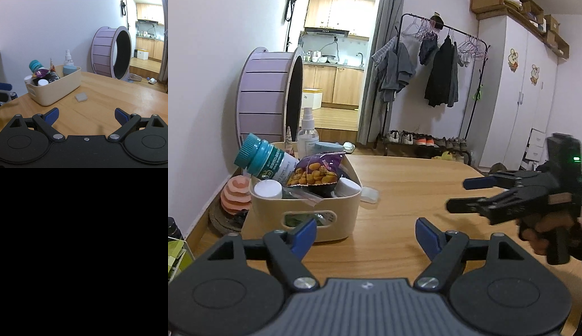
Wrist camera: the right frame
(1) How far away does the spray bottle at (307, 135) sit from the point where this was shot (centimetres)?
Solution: I'd estimate 33.8 cm.
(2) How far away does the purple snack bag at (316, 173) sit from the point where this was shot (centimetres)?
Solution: I'd estimate 22.1 cm.
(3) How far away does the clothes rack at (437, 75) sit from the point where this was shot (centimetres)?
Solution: I'd estimate 174.5 cm.
